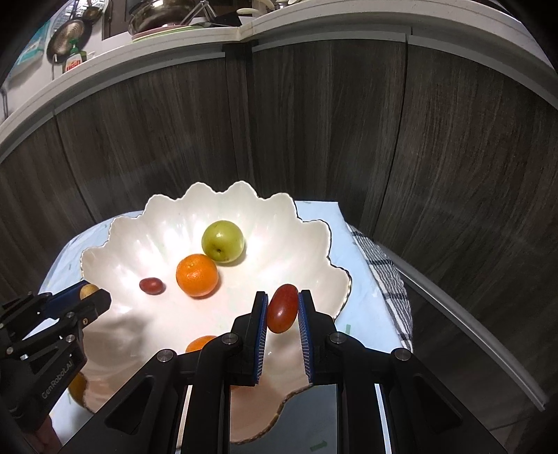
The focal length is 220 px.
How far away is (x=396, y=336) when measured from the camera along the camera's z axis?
168 millimetres

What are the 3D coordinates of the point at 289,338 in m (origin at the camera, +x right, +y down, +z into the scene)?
(0.006, 0.082, 0.167)

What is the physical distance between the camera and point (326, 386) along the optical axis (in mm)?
147

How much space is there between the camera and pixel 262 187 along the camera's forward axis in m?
0.580

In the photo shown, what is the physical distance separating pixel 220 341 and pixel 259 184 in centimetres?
55.1

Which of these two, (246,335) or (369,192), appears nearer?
(246,335)

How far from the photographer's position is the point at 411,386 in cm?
4.7

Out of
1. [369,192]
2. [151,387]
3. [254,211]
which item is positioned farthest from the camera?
[369,192]

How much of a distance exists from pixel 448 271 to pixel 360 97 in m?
0.270

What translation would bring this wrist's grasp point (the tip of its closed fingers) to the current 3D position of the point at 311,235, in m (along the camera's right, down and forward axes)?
(0.027, -0.041, 0.073)

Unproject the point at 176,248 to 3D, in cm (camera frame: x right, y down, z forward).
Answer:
(-13.6, 1.1, 25.5)

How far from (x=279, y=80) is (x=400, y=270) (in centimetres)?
40.5

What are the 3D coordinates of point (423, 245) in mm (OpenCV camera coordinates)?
(203, 8, 258)

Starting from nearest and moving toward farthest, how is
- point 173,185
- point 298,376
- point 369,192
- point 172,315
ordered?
point 298,376 → point 172,315 → point 369,192 → point 173,185

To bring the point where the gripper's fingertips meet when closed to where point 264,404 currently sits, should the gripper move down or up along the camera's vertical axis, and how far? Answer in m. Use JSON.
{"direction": "down", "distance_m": 0.069}

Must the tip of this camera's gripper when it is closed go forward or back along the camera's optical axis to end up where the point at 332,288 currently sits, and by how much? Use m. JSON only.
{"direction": "forward", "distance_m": 0.030}

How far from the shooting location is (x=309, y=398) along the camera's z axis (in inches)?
5.53

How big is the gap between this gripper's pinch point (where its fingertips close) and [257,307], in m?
0.032

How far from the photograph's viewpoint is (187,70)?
0.312m

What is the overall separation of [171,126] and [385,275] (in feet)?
1.587

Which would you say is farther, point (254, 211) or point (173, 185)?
point (173, 185)

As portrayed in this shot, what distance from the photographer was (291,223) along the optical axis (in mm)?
225

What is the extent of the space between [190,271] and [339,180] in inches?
10.74

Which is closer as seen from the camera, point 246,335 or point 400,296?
point 246,335

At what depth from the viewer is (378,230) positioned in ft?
1.058

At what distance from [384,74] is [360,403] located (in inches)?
12.01

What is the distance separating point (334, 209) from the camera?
310 millimetres
